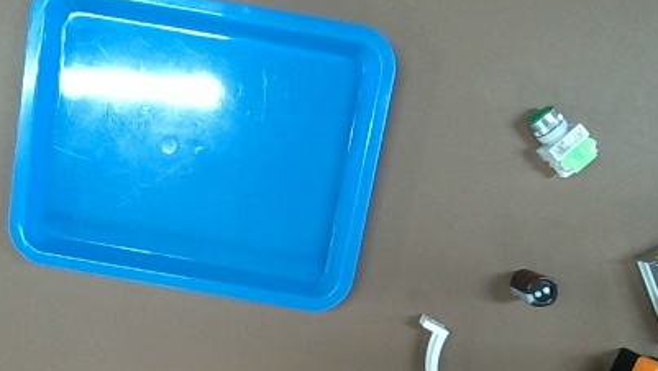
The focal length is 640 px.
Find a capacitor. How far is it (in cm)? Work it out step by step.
Pixel: (534, 288)
Edges: (510, 279), (554, 297)
Apparent span = √((554 − 510)² + (297 − 279)²) = 48 px
True span ≈ 4.4 cm
Distance = focal length × true span / apparent span = 640 × 4.4 / 48 = 58.7 cm
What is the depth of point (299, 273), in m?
0.62
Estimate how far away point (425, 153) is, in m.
0.60
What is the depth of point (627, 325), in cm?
62.7
